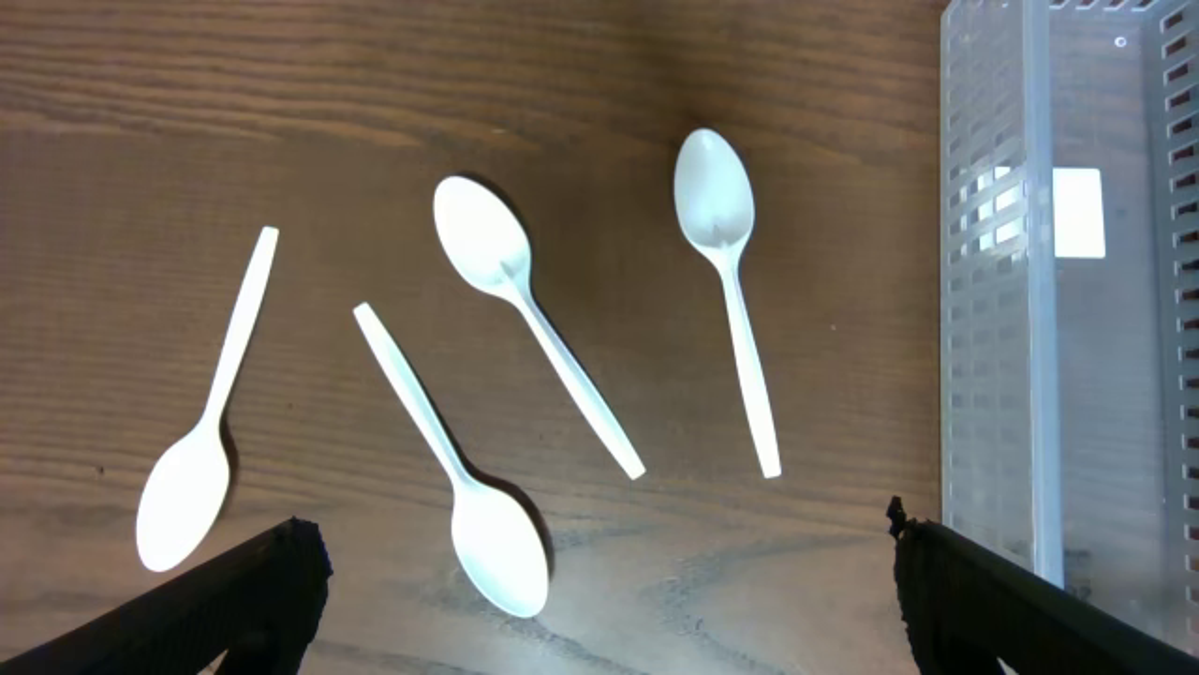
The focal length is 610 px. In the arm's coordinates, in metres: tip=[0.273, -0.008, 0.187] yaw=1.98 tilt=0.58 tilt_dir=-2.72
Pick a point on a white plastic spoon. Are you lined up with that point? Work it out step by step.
White plastic spoon: at (714, 195)
Spot straight below the gripper: (606, 459)
Offset right in the picture ≈ 0.052 m
Offset up in the picture ≈ 0.127 m
Picture right, in the arm's axes = (cos(yaw), sin(yaw)) = (cos(1.98), sin(1.98)) = (-0.398, 0.917)
Picture up, in the arm's axes = (-sin(yaw), cos(yaw)) = (-0.917, -0.398)
Move = offset right · picture right + offset up · picture up = 0.052 · (-0.398, 0.917) + 0.127 · (-0.917, -0.398) = (-0.137, -0.003) m
Target = tip + move = (0.273, -0.008) + (-0.137, -0.003) = (0.136, -0.011) m
Length of the move = √((-0.137)² + (-0.003)²) = 0.137 m
Lined up (within 0.02 m)? 0.137 ≥ 0.02, so no
